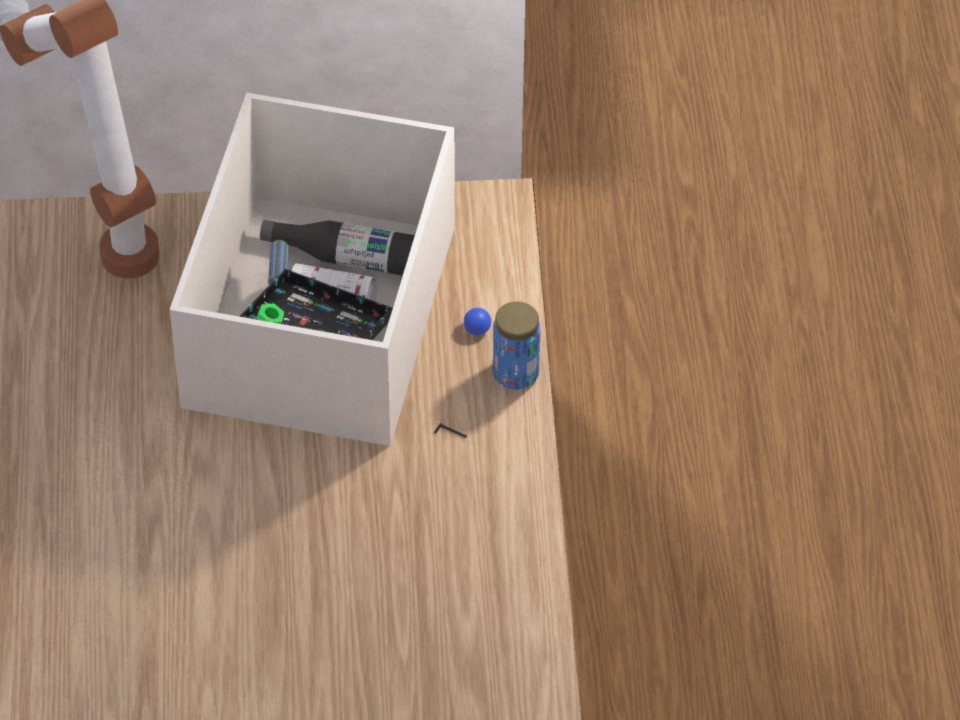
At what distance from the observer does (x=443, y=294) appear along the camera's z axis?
188.35 inches

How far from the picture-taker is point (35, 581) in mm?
4481

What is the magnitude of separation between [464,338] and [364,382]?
263 millimetres

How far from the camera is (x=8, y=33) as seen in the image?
466.8cm

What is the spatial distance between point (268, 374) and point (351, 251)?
296 mm

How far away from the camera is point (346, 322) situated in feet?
15.218

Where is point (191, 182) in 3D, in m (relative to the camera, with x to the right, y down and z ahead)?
(-0.465, -0.286, 5.397)

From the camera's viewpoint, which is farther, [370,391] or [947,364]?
[947,364]

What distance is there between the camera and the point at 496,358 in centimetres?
464.3

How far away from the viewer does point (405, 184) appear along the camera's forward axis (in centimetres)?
479.1

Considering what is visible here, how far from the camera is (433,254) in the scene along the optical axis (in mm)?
4702

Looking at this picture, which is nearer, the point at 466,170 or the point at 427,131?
the point at 427,131

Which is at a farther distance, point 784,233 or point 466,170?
point 784,233

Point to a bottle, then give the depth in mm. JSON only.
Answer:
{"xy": [345, 244], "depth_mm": 4766}

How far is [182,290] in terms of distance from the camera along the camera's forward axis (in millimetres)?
4504

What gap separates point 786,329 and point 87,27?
1794 mm

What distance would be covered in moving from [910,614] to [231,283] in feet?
4.544

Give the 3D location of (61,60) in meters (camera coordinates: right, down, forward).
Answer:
(-0.643, -0.460, 5.153)

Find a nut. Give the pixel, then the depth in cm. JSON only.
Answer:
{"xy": [271, 312], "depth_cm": 458.2}
